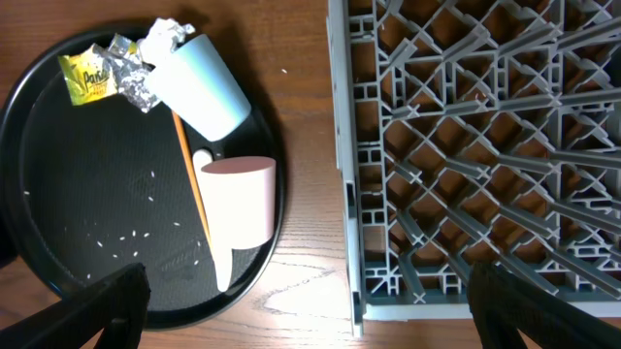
Is the pixel column number of the cup lower than that of the image's centre column? yes
Seen from the wrist camera, if a straight sideways move brings the gripper against the cup, which side of the cup, left or right, gets touched? right
